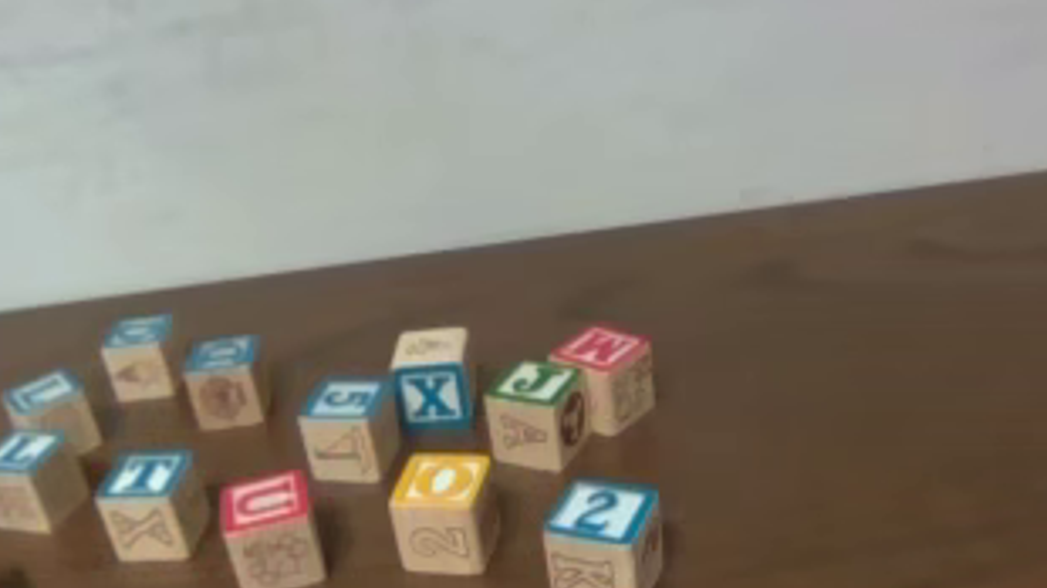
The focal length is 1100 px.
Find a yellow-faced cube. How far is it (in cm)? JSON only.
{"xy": [440, 498], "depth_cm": 37.0}
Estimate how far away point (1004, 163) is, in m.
0.575
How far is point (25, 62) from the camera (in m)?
0.585
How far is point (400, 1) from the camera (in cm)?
55.5
